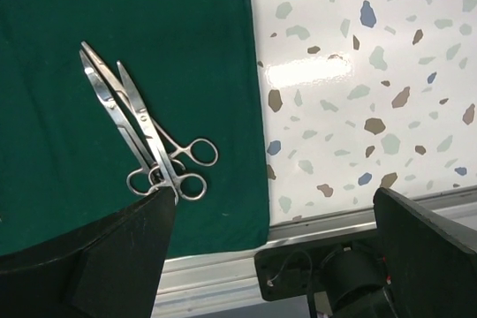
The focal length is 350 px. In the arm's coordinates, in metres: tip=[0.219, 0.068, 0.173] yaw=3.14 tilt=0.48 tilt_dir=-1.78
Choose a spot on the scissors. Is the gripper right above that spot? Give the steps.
Scissors: pixel (109, 78)
Where the gripper would land: (256, 100)
Offset right in the image ≈ -0.116 m
Offset up in the image ≈ 0.024 m
Image right, in the arm's axes = (cos(yaw), sin(yaw)) = (cos(3.14), sin(3.14)) = (-1.000, 0.002)
Image up, in the arm's axes = (-sin(yaw), cos(yaw)) = (-0.002, -1.000)
Move = offset right × image right + offset up × image up = -0.116 × (-1.000, 0.002) + 0.024 × (-0.002, -1.000) = (0.116, -0.024) m
Goal = tip + move = (0.219, 0.068) + (0.116, -0.024) = (0.335, 0.044) m
Length of the move = √(0.116² + (-0.024)²) = 0.118 m
Lined up (within 0.02 m)? 0.118 ≥ 0.02, so no
